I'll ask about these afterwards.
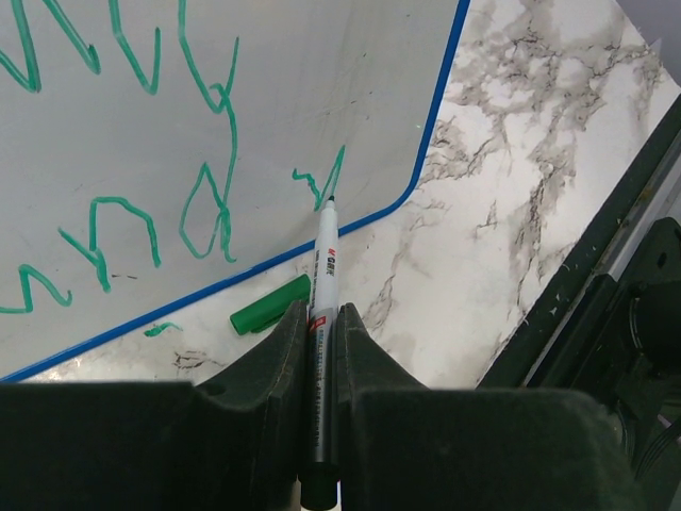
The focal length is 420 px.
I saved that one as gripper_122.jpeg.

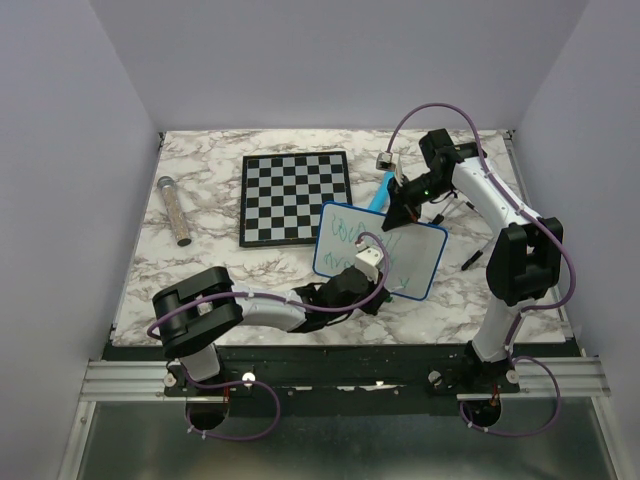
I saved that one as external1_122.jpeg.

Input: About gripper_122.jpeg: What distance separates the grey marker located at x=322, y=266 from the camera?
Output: roughly 0.154 m
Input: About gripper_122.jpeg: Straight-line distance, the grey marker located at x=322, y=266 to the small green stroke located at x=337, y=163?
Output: roughly 0.053 m
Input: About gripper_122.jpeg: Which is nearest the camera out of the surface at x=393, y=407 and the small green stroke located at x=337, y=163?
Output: the surface at x=393, y=407
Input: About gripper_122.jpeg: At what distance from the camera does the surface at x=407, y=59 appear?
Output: roughly 0.167 m
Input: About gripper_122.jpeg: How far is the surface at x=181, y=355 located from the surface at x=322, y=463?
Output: roughly 0.120 m
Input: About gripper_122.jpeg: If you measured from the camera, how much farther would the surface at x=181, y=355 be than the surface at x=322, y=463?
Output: roughly 0.099 m
